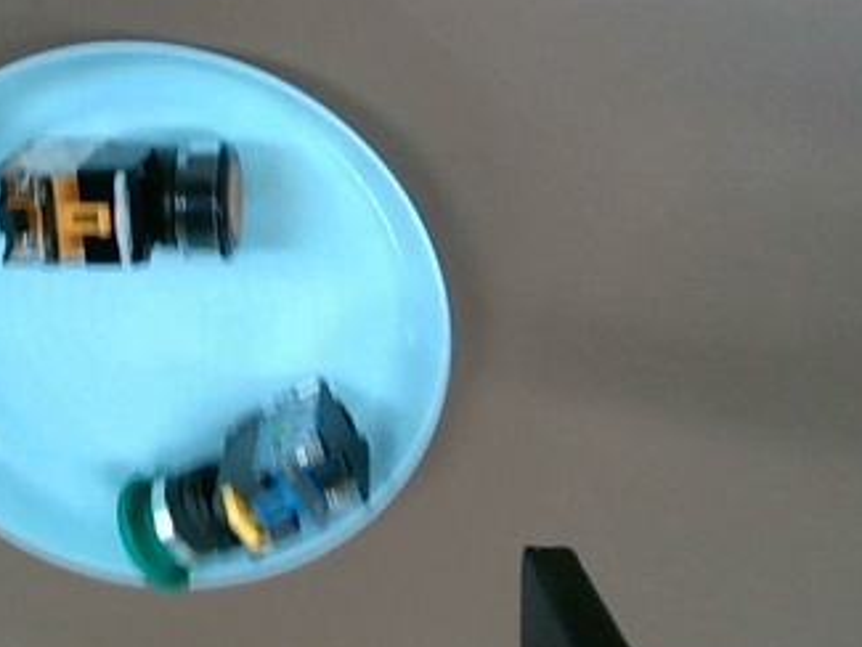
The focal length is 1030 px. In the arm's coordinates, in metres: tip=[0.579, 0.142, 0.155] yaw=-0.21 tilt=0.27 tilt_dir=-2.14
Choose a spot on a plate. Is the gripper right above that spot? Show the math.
Plate: at (35, 388)
Going straight down, the gripper lands at: (306, 207)
Gap right in the picture ≈ -0.091 m
Gap up in the picture ≈ -0.066 m
Picture right, in the arm's axes = (cos(yaw), sin(yaw)) = (cos(-0.21), sin(-0.21)) = (0.978, -0.208)
Picture up, in the arm's axes = (-sin(yaw), cos(yaw)) = (0.208, 0.978)
Move = gap right × picture right + gap up × picture up = -0.091 × (0.978, -0.208) + (-0.066) × (0.208, 0.978) = (-0.103, -0.046) m
New position = tip + move = (0.579, 0.142) + (-0.103, -0.046) = (0.476, 0.096) m
Length of the move = √((-0.103)² + (-0.046)²) = 0.113 m
Lined up (within 0.02 m)? 0.113 ≥ 0.02, so no
